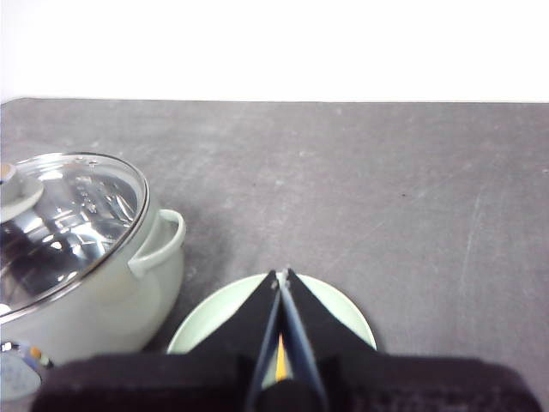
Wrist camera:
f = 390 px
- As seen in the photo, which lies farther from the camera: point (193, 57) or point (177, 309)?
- point (193, 57)
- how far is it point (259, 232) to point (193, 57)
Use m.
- Just about 0.469 m.
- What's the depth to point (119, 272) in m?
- 0.327 m.
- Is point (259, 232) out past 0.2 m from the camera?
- Yes.
